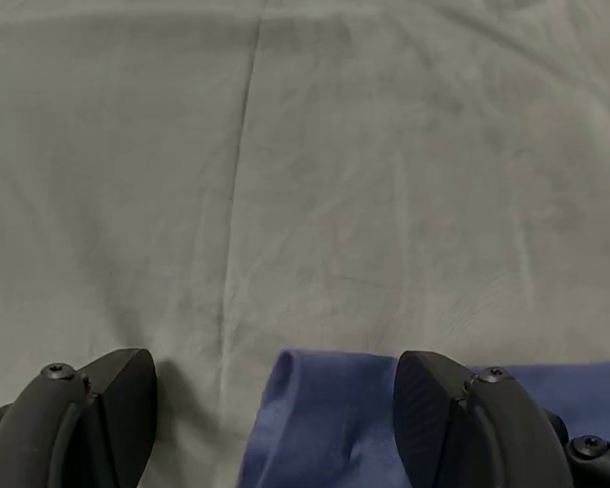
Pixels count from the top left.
(1) how much behind the spot at (456, 222) is the spot at (539, 9)
Solution: 8.3 cm
(2) how much behind the spot at (447, 373) is the spot at (477, 326)
Solution: 3.4 cm
(3) how much behind the spot at (223, 122) is the spot at (281, 20)
Solution: 3.1 cm
(4) Say the depth of the spot at (75, 186).
Solution: 13.3 cm
